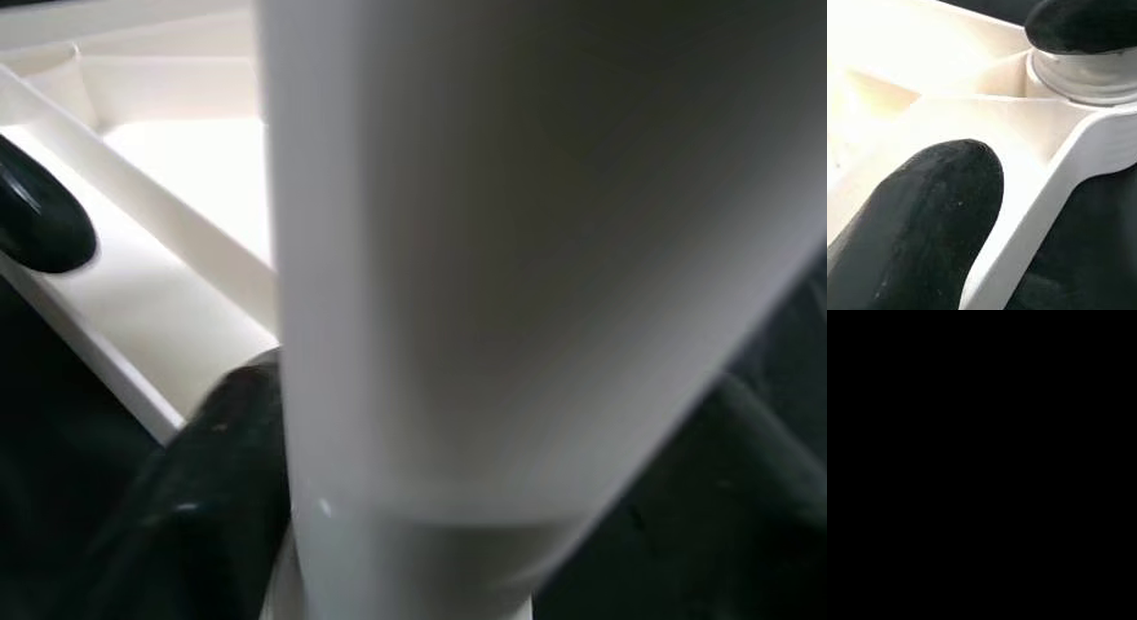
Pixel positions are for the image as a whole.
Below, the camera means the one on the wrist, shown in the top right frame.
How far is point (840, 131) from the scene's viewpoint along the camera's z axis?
19.6cm

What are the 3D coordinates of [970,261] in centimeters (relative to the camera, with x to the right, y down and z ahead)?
(-0.2, 1.9, 9.0)

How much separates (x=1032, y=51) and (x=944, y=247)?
0.381ft

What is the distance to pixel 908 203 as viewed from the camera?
74 millimetres

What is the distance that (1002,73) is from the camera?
0.608 ft

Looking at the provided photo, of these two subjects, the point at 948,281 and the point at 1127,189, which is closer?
the point at 948,281

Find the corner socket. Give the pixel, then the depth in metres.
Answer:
(1104, 92), 0.164 metres

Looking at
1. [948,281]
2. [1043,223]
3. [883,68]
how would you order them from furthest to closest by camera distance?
[883,68]
[1043,223]
[948,281]

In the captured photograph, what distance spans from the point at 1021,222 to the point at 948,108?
58mm

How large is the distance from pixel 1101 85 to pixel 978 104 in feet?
0.14

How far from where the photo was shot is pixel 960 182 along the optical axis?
85 mm

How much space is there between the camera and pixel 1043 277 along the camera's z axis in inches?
6.36

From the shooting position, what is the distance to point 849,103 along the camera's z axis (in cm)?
20.3

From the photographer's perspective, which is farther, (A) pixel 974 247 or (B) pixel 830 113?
(B) pixel 830 113

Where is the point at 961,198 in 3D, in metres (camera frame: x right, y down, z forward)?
(-0.003, 0.007, 0.083)

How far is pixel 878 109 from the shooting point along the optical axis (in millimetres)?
203

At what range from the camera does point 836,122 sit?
0.20 meters

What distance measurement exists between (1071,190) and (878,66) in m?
0.09
